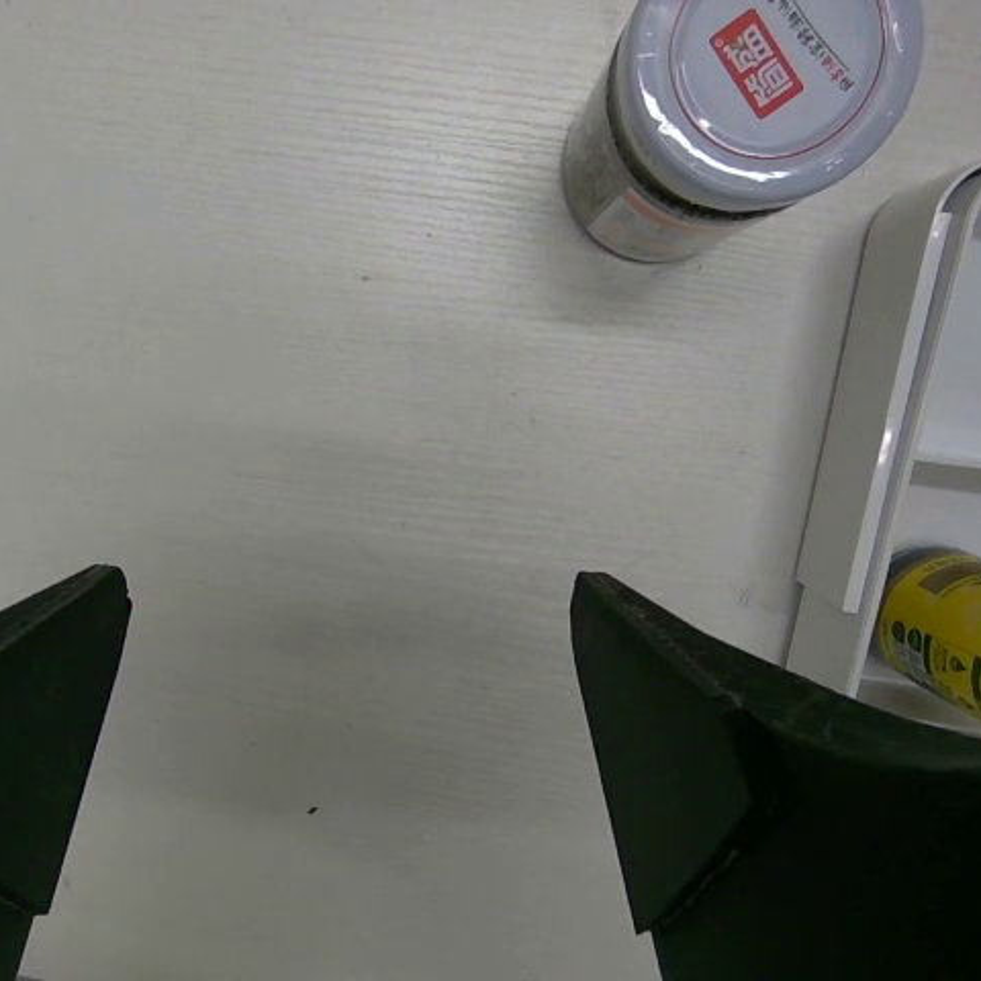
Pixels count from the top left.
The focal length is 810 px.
Along where the gripper points, the separation between its tips and the shallow white rectangular tray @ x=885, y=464 is 7.2 cm.
The lateral move that lines the hand up with the shallow white rectangular tray is 15.2 cm to the right.
Lining my fingers up with the dark yellow-labelled bottle takes a sideways move of 16.6 cm to the right.
The forward offset of the dark yellow-labelled bottle from the gripper's fingertips along the tool axis is 2.9 cm.
